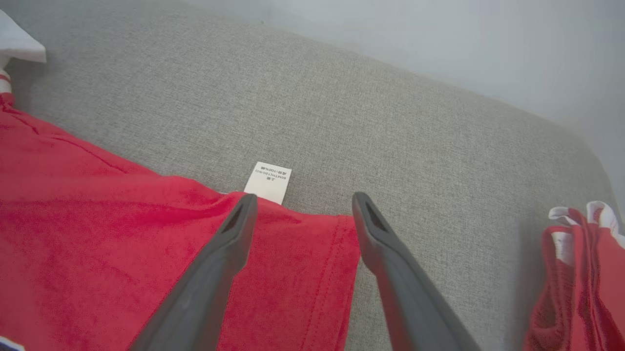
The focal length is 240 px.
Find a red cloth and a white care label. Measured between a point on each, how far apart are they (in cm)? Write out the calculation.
Red cloth: pixel (109, 224), depth ≈ 14.1 cm
White care label: pixel (267, 182), depth ≈ 16.7 cm
Gap across the image ≈ 9.6 cm
Depth gap = 16.7 − 14.1 = 2.6 cm
Distance = √(gap across the image² + depth gap²) = √(9.6² + 2.6²) = 9.9 cm
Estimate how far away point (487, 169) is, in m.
0.211
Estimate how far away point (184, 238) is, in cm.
14.5
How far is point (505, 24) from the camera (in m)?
0.304
